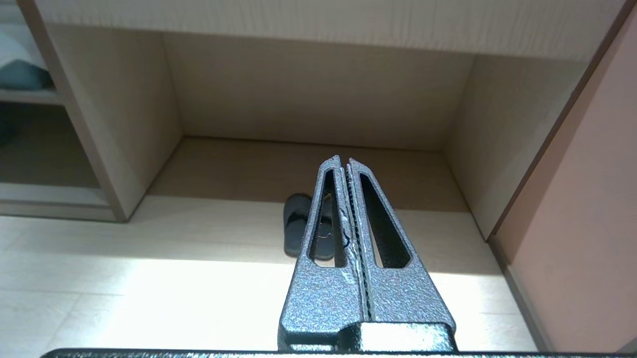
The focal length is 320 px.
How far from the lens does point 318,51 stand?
3.822 ft

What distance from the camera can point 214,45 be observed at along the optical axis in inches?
45.80

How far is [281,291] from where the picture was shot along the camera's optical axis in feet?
2.858

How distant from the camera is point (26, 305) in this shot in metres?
0.801

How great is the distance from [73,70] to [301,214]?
695 millimetres

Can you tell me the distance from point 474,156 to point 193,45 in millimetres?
1084

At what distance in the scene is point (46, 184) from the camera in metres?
1.022

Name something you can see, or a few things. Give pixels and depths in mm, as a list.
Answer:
- slippers (294, 223): 1024 mm

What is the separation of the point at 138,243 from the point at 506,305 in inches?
42.33

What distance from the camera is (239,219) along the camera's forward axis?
1.060 metres

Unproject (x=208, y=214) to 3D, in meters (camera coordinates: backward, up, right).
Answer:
(-1.064, -0.115, -0.365)

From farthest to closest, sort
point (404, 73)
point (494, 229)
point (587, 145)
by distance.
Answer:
point (404, 73), point (494, 229), point (587, 145)

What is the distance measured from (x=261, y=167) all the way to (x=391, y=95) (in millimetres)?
585

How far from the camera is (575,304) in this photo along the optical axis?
2.294 feet

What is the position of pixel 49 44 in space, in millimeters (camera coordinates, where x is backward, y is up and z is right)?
(-677, 287, -573)

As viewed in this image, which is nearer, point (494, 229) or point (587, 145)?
point (587, 145)

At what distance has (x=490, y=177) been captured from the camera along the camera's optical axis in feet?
3.355

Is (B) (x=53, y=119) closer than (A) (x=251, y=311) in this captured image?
No
